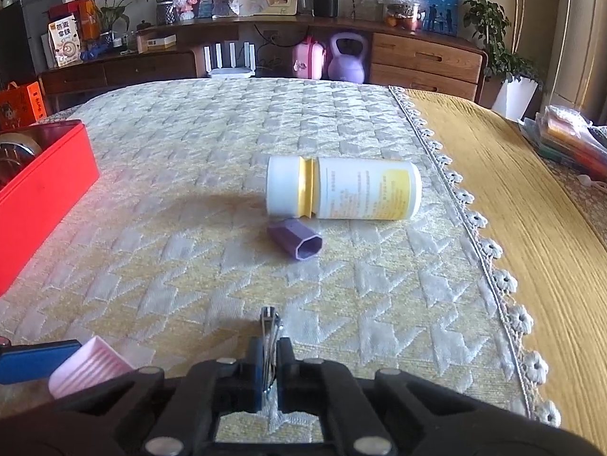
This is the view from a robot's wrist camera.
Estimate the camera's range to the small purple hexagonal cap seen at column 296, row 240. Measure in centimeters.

22.1 centimeters

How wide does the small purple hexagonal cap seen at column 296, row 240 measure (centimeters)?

2.2 centimeters

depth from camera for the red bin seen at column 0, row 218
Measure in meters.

0.203 meters

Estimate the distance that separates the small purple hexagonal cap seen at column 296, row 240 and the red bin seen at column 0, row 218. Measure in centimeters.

21.6 centimeters

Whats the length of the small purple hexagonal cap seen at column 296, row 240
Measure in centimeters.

3.3 centimeters

